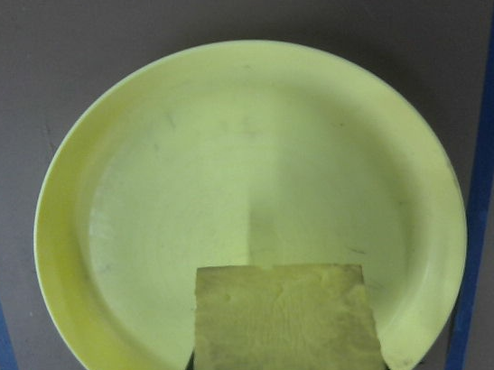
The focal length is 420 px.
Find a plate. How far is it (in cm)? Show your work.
Position in the image: (140, 219)
Endpoints: (34, 236), (460, 196)
Size in pixels = sqrt((460 - 34)^2 + (236 - 196)^2) = 428 px
True size ≈ 18.1 cm
Depth = focal length * true size / size in pixels = 420 * 18.1 / 428 = 17.8 cm
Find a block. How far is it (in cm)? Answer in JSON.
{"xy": [288, 346], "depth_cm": 12.5}
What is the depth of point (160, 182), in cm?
18.5
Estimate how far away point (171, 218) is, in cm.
19.1
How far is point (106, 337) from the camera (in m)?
0.20
